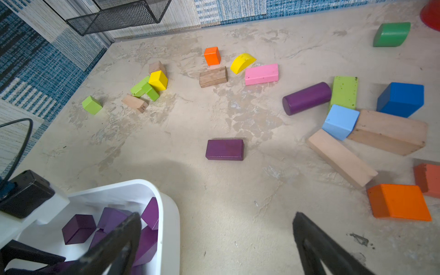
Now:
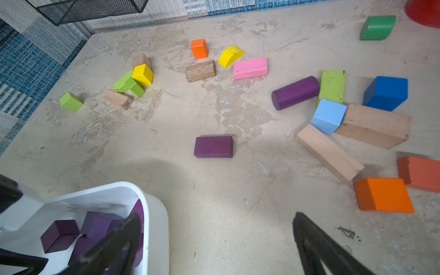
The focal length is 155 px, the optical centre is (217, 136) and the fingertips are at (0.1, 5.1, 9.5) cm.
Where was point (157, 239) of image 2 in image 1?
[169, 236]
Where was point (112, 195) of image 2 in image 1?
[128, 192]
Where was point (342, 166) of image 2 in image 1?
[355, 171]
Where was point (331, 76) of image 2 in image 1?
[343, 82]
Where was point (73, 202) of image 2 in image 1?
[91, 197]
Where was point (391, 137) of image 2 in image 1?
[407, 144]
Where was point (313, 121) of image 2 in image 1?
[325, 126]
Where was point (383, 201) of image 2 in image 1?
[398, 208]
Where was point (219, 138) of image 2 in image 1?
[230, 141]
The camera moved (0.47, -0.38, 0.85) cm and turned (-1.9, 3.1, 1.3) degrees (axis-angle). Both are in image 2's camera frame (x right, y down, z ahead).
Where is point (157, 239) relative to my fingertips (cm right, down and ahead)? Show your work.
Same point in image 1: (169, 236)
Lens distortion: small
With the camera's turn undone = (169, 236) rotated by (1.9, -3.1, -1.3) degrees = (163, 232)
Shift in y = 232 - 239 = -7 px, too small to triangulate
Estimated depth ≈ 17.4 cm
Right of the camera ≈ -6.8 cm
Down from the camera ≈ 10.8 cm
From the fingertips = (right, down, depth) - fingertips = (-6.8, 10.8, 17.4) - (0.1, 5.1, 9.5) = (-6.9, 5.7, 7.9) cm
Would the fingertips close on that exact spot? no
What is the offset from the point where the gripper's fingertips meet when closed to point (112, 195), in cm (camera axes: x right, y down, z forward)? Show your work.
Same point in image 1: (128, 192)
Lens distortion: small
With the camera's turn undone = (128, 192) rotated by (1.9, -3.1, -1.3) degrees = (119, 190)
Shift in x = 119 - 112 = 7 px, too small to triangulate
Estimated depth ≈ 21.6 cm
Right of the camera ≈ -14.6 cm
Down from the camera ≈ 7.6 cm
From the fingertips = (right, down, depth) - fingertips = (-14.6, 7.6, 21.6) - (0.1, 5.1, 9.5) = (-14.7, 2.5, 12.1) cm
Would the fingertips close on that exact spot? no
